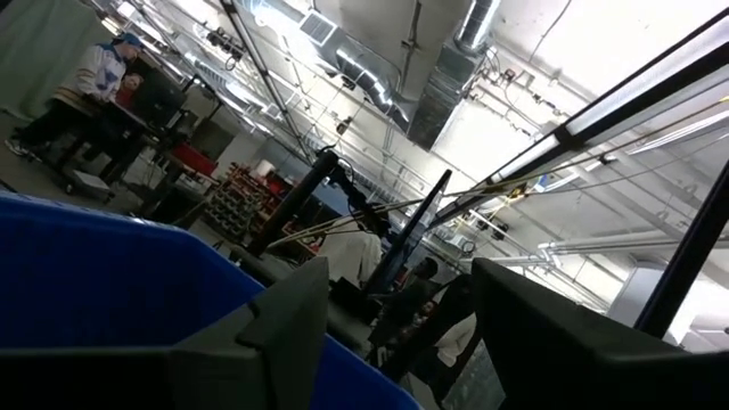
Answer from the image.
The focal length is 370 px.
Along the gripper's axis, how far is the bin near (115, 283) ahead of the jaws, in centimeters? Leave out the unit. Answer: 27.2
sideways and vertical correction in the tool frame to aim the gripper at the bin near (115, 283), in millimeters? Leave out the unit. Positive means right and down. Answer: -305, 171
